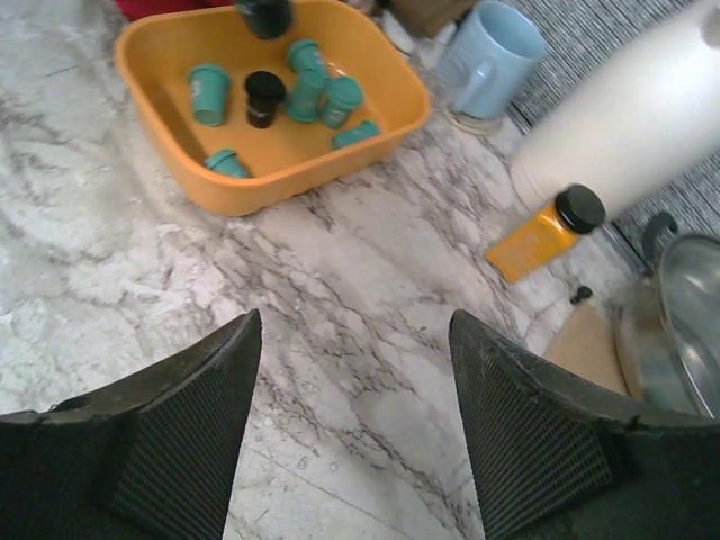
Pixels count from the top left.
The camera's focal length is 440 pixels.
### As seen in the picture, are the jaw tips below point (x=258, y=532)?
no

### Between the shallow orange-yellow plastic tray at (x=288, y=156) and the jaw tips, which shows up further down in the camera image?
the jaw tips

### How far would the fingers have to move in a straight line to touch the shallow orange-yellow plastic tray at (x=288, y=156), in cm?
28.3 cm

